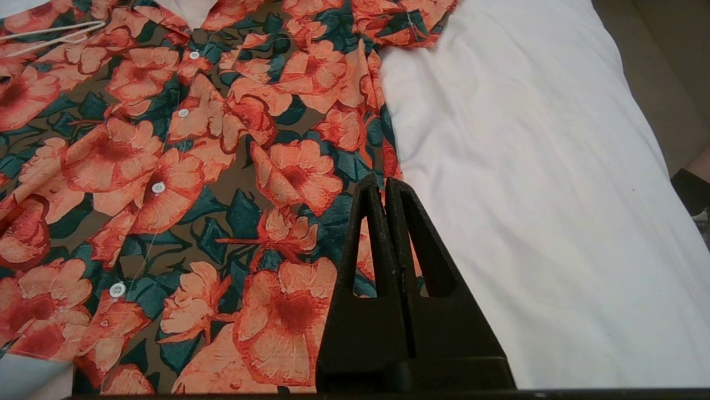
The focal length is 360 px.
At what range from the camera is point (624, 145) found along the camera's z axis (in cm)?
36.1

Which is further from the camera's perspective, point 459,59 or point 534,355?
point 459,59

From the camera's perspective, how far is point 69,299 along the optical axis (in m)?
0.294

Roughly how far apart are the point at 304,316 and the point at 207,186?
6.58 inches

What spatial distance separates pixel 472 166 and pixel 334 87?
18.8cm

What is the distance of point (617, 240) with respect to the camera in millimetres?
305

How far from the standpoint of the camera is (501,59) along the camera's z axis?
429mm

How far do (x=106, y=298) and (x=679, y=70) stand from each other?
1.750 metres

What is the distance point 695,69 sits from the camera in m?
1.219

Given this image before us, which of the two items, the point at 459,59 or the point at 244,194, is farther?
the point at 459,59

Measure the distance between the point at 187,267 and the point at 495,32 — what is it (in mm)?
451

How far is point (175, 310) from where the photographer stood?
0.289 m

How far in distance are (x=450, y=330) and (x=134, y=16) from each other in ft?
2.048

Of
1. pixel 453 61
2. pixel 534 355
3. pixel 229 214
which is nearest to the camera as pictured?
pixel 534 355

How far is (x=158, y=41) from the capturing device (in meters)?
0.478

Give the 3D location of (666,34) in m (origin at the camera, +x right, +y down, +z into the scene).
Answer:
(1.169, -0.638, 1.337)

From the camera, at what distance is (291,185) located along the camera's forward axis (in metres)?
0.348

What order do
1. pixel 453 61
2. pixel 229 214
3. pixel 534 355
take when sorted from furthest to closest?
pixel 453 61, pixel 229 214, pixel 534 355

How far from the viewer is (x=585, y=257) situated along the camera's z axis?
296mm

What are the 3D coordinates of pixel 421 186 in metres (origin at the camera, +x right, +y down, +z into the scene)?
(0.061, -0.016, 0.341)

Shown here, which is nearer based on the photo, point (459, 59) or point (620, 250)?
point (620, 250)

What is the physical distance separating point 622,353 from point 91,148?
51.6cm

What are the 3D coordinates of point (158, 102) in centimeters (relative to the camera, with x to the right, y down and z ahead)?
(-23.3, -11.8, 41.4)
